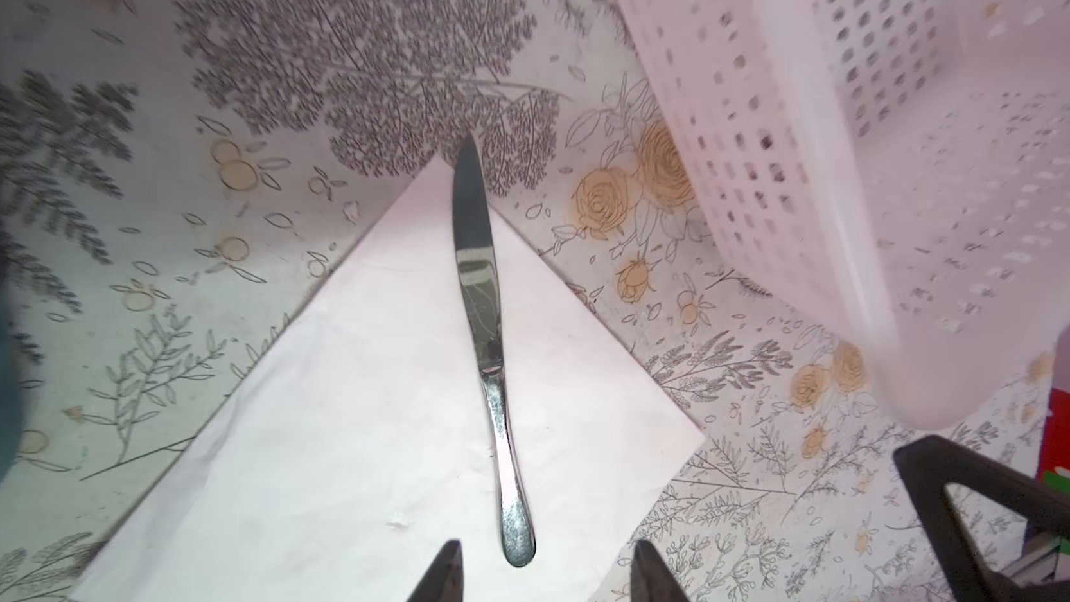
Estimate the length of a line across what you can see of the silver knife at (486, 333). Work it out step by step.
Real size ≈ 18.6 cm
Opposite edges: (460, 147), (519, 567)
Apparent size = sqrt((519 - 460)^2 + (567 - 147)^2) = 424 px
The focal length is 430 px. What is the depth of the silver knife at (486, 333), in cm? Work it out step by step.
Depth = focal length * real size / apparent size = 430 * 18.6 / 424 = 18.9 cm
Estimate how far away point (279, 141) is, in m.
0.153
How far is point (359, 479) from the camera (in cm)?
18.2
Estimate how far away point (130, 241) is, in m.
0.144
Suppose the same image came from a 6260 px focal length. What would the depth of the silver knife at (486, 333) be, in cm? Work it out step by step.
Depth = focal length * real size / apparent size = 6260 * 18.6 / 424 = 274.6 cm
